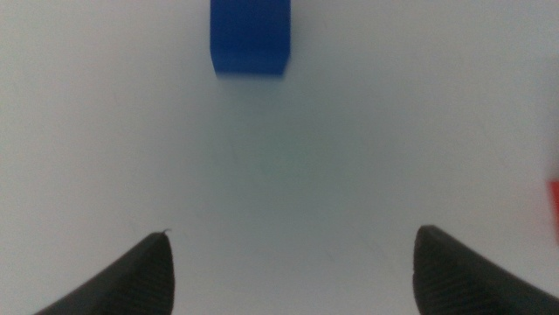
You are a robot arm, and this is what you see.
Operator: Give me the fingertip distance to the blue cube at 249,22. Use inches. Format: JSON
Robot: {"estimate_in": 7.1}
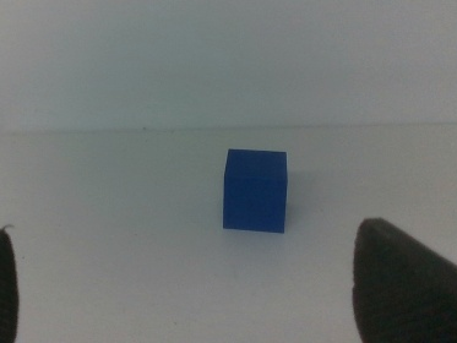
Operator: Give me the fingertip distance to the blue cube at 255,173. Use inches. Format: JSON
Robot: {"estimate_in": 13.3}
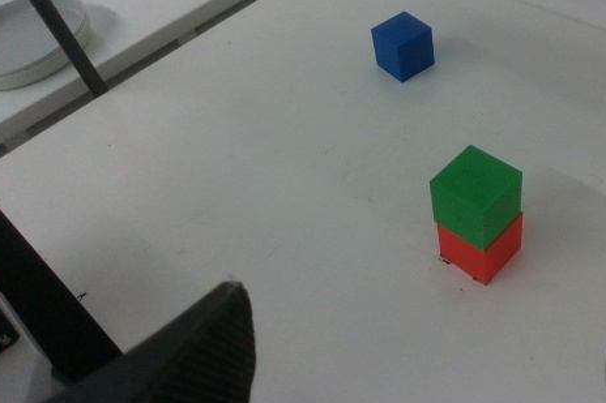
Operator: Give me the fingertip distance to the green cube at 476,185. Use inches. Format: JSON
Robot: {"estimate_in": 12.7}
